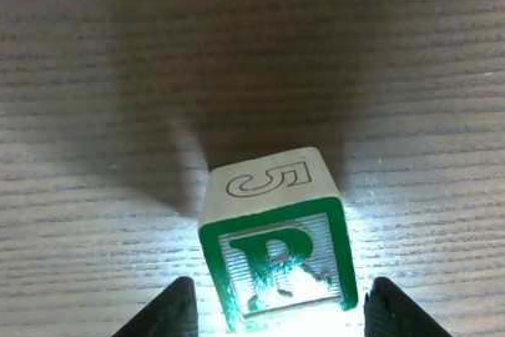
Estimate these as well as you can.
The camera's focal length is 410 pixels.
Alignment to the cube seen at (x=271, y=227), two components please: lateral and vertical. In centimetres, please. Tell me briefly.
You'd go 0.1 cm left and 2.3 cm up.
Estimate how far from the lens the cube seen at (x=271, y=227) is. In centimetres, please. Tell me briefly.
Estimated at 8.2 cm.
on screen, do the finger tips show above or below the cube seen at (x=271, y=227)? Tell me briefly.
In the picture, the finger tips are below the cube seen at (x=271, y=227).
